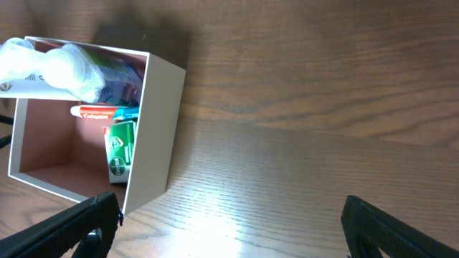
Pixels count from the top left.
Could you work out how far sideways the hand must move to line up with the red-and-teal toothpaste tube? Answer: Left: 22.0 centimeters
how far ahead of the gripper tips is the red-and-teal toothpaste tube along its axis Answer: About 26.4 centimeters
